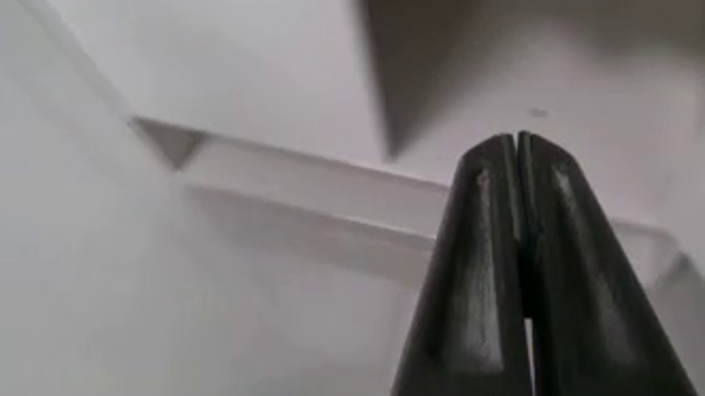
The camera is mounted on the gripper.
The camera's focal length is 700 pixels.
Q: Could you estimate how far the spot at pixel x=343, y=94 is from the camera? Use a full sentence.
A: Seen from the camera, the spot at pixel x=343, y=94 lies at a depth of 0.630 m.
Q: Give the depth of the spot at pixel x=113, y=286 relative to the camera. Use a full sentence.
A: The spot at pixel x=113, y=286 has a depth from the camera of 0.933 m.
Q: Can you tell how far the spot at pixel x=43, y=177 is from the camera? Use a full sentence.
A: Looking through the camera, the spot at pixel x=43, y=177 is about 1.015 m away.
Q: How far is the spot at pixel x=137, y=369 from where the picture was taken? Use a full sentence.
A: The camera's distance to the spot at pixel x=137, y=369 comes out to 0.881 m.
